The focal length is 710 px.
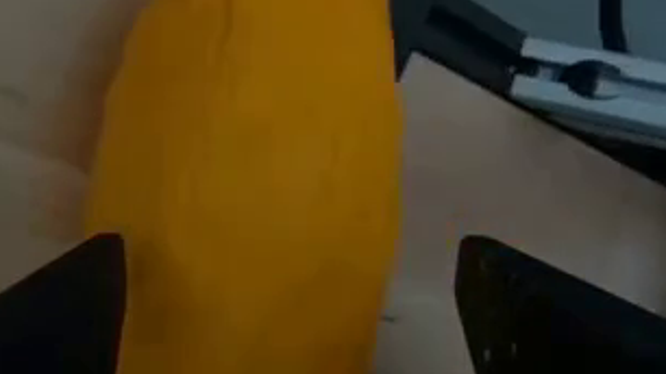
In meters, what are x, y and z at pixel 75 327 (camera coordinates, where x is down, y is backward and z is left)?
(0.016, -0.077, 0.029)

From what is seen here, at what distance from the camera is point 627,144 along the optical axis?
0.747 ft

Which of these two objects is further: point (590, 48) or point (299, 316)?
point (590, 48)

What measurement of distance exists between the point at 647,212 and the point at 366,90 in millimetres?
157

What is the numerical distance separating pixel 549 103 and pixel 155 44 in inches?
5.08

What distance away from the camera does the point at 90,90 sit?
0.460 ft

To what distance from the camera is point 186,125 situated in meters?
0.107

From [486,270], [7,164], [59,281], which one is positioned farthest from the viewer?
[7,164]

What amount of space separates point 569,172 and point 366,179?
0.119 meters

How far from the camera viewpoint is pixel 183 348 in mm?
106

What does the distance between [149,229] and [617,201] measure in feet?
0.569

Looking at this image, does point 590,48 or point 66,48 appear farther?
point 590,48

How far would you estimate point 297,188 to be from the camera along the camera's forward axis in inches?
4.40

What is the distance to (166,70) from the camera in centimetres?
11.3

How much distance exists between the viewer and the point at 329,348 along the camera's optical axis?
120 millimetres

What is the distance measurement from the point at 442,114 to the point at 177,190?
0.104 metres

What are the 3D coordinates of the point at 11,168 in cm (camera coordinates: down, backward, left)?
(-0.4, -13.2, 6.3)

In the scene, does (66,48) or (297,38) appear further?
(66,48)

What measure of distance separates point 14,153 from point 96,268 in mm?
57

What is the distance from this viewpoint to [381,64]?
126 mm

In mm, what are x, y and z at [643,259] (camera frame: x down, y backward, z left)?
(23, -244, -100)

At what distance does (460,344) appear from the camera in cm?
19.8

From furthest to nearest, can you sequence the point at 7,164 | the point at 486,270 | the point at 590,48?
the point at 590,48, the point at 7,164, the point at 486,270
